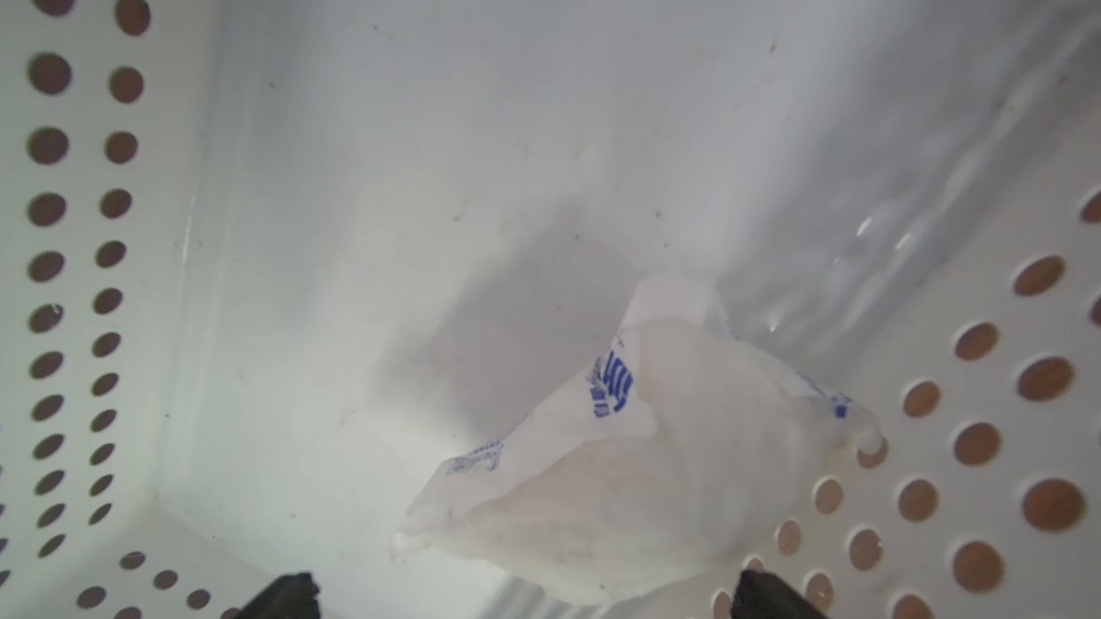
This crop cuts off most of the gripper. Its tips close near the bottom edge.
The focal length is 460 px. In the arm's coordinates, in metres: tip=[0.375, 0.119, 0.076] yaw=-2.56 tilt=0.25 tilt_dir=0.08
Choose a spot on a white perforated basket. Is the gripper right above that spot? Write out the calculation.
White perforated basket: pixel (261, 199)
Spot straight below the gripper: (556, 444)
Offset right in the image: about -0.093 m
Offset up in the image: about 0.070 m
Image right, in the arm's axes = (cos(yaw), sin(yaw)) = (cos(-2.56), sin(-2.56)) = (-0.836, -0.549)
Image up, in the arm's axes = (-sin(yaw), cos(yaw)) = (0.549, -0.836)
Move = offset right * image right + offset up * image up = -0.093 * (-0.836, -0.549) + 0.070 * (0.549, -0.836) = (0.116, -0.007) m
New position = tip + move = (0.375, 0.119) + (0.116, -0.007) = (0.491, 0.112) m
Distance to move = sqrt(0.116^2 + (-0.007)^2) = 0.116 m
Lined up (within 0.02 m)? 0.116 >= 0.02, so no
